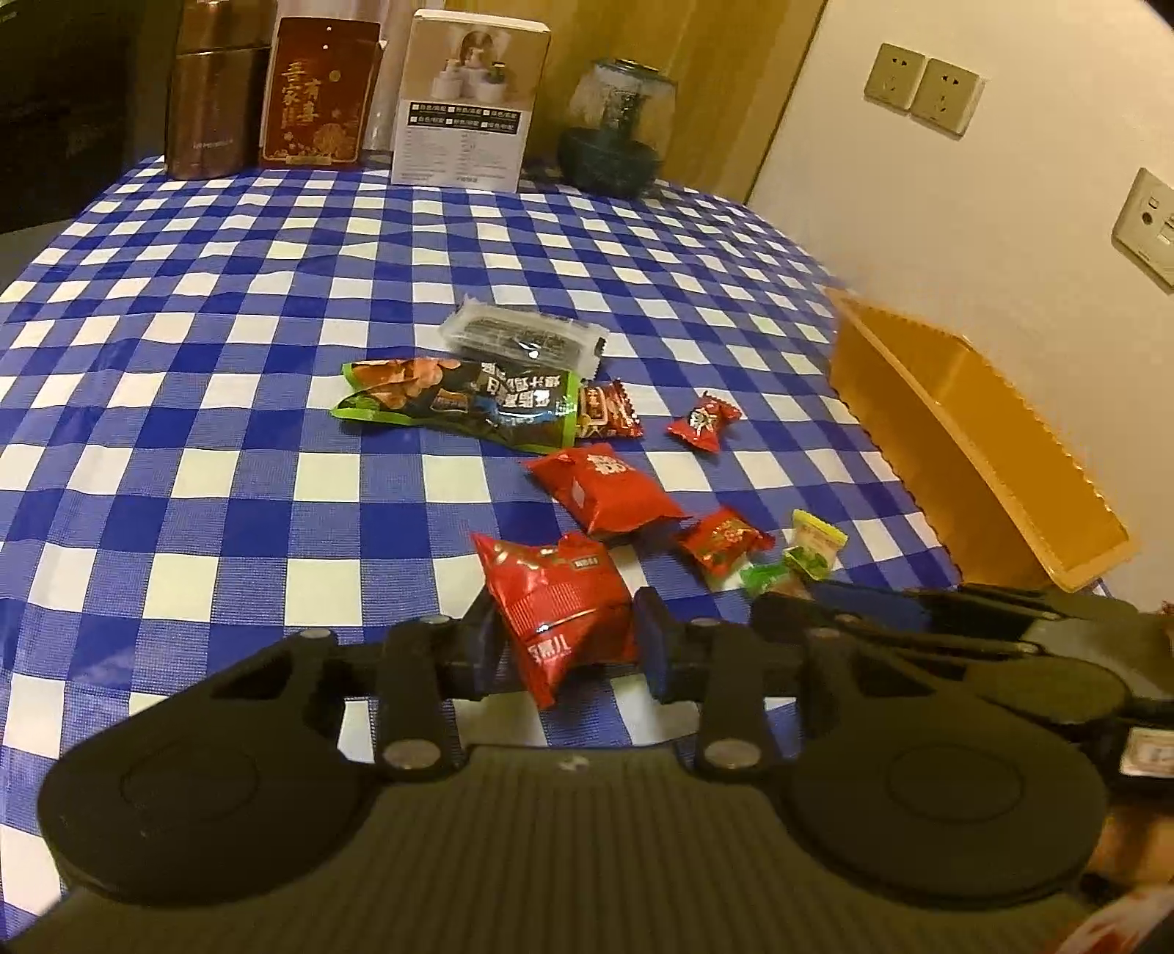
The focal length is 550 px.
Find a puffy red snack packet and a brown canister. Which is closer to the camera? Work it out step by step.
Puffy red snack packet: pixel (605, 494), depth: about 20.9 cm
Brown canister: pixel (226, 104), depth: about 37.3 cm
Depths: 20.9 < 37.3
Closer: puffy red snack packet
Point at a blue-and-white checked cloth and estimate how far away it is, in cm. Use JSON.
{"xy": [189, 511], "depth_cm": 17.7}
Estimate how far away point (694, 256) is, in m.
0.502
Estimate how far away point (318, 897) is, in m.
0.035
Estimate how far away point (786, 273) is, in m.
0.566
